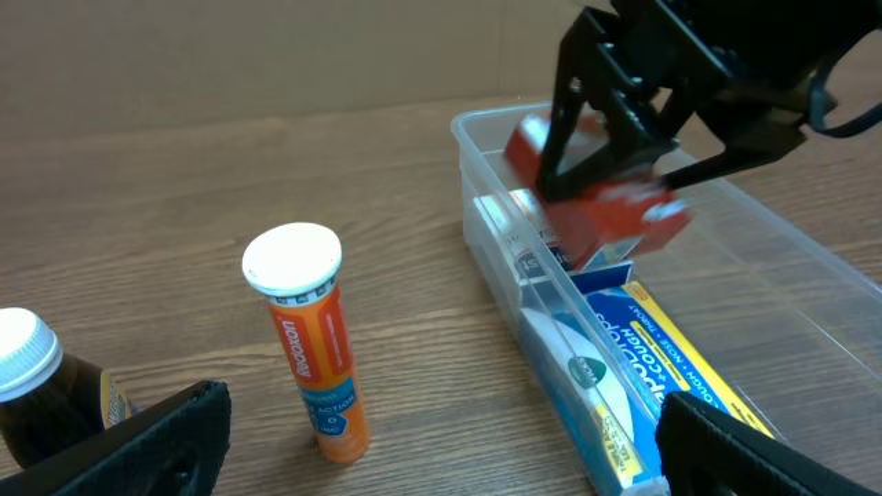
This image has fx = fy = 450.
(1) one word, left or right: which side of the small orange bottle at (292, 256) is the dark bottle at (65, 401) on in the picture?
Solution: Left
(2) The location of the white cap at (32, 352): how do I move the dark bottle at (65, 401) there, using the camera's left/right, up/down and forward/back? In mm, please.
Solution: 4 millimetres left, 21 millimetres up, 10 millimetres back
(3) The white cap at (32, 352) won't move. To reach it, does the small orange bottle at (292, 256) go up or down in the image?
Solution: Down
